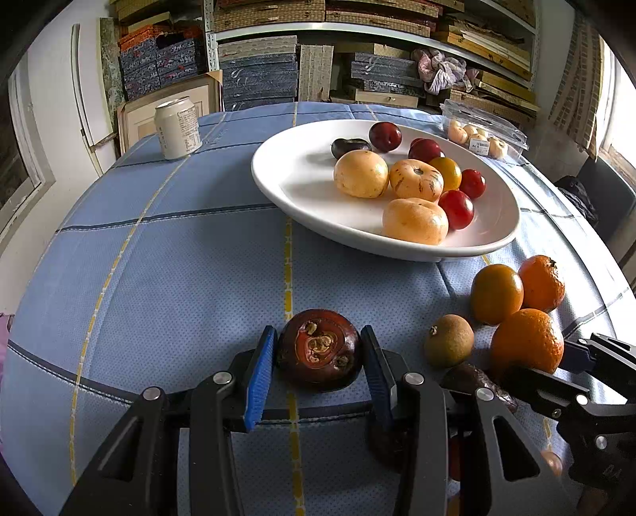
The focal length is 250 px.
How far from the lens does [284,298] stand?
5.69 inches

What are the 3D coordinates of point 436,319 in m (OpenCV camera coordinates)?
(0.071, 0.030, 0.135)

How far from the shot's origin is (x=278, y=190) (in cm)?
16.8

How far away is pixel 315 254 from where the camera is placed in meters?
0.167

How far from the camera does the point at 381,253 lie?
0.454ft

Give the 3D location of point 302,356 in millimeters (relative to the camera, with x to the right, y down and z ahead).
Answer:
(-7, 38, 102)

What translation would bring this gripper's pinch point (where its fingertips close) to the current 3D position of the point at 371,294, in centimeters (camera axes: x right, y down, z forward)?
(3.2, -2.0, 1.7)

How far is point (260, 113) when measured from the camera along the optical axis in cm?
41.8

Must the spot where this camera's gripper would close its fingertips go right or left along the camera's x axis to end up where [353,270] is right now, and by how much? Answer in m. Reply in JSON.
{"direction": "right", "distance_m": 0.023}

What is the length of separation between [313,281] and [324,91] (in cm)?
126.6

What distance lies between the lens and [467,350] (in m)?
0.102

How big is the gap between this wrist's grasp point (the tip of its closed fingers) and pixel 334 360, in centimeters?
3.0

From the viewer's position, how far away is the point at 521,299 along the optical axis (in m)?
0.110

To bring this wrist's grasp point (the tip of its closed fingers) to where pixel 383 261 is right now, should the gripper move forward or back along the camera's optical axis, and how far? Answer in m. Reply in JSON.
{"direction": "forward", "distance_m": 0.033}

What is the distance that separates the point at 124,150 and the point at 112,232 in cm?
129.2

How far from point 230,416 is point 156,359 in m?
0.087

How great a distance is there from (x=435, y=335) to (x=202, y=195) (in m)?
0.231

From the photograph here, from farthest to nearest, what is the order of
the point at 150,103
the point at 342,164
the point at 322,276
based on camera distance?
the point at 150,103 > the point at 342,164 > the point at 322,276

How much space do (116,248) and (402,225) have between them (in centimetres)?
24.1

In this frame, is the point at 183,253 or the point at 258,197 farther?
the point at 258,197

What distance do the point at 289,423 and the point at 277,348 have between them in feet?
0.125

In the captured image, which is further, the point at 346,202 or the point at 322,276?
the point at 346,202

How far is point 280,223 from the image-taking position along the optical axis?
0.188 m

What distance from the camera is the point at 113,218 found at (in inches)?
7.78

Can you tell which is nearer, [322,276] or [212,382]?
[212,382]

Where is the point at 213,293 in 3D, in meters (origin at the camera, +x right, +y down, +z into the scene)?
(-0.067, 0.015, 0.145)

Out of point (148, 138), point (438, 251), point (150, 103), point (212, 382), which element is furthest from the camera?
point (150, 103)
